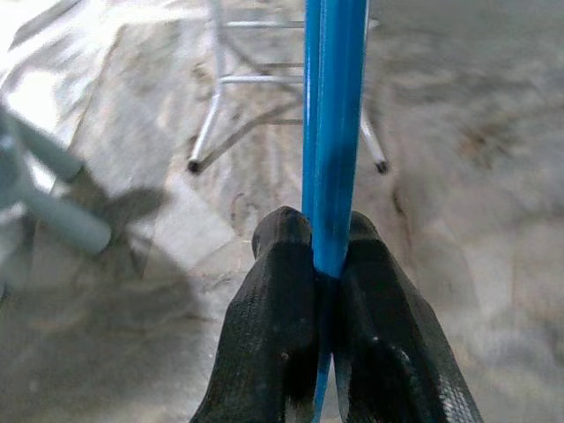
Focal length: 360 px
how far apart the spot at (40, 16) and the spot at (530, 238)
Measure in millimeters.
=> About 1716mm.
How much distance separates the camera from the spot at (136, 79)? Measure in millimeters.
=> 1125mm from the camera.
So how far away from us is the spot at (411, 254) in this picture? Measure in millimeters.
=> 839mm or so.
